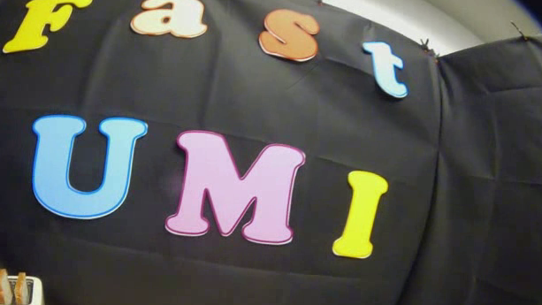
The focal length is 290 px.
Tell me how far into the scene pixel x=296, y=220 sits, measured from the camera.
80.9cm

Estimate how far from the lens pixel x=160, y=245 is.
67.2cm

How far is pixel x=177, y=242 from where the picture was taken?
68.9cm

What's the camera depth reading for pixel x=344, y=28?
99.7cm

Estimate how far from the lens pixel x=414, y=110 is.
102.8cm

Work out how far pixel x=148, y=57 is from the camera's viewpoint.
75.7cm

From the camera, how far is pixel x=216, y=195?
74.6cm

